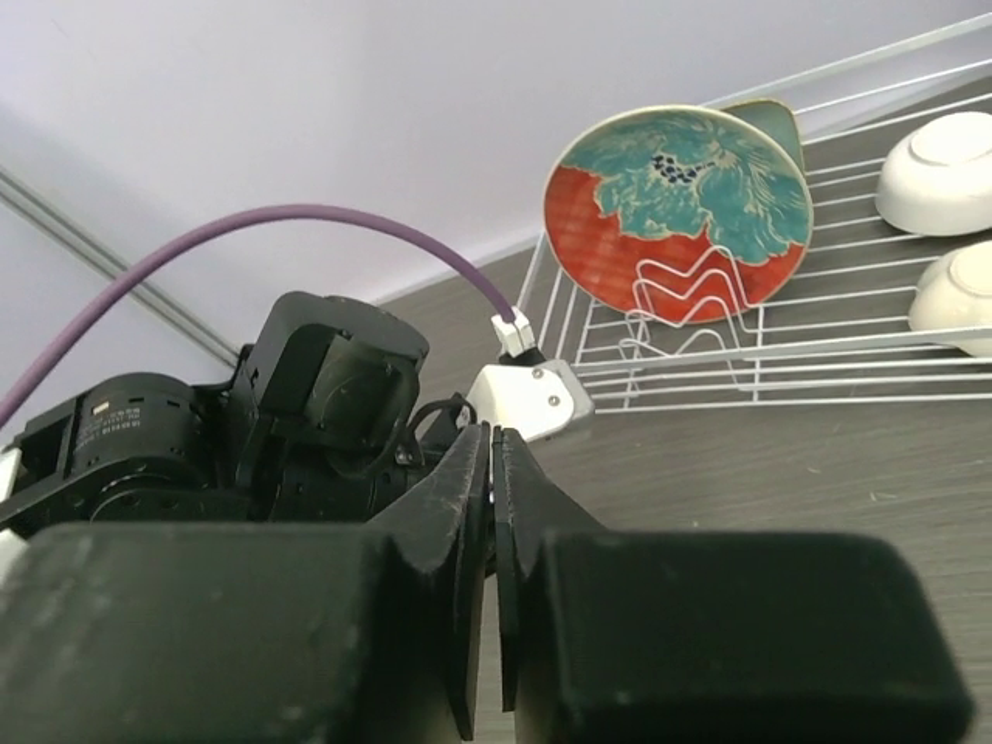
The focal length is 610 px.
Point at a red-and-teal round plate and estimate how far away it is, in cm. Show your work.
Pixel: (678, 192)
Edges: (544, 215), (812, 215)
Span in pixels = 812 - 544 = 268 px
Physical span ≈ 21.2 cm
Distance from the camera = focal length · physical span / span in pixels = 610 · 21.2 / 268 = 48.3 cm
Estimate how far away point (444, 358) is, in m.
0.748
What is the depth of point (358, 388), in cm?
26.3
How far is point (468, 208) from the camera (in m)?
0.803
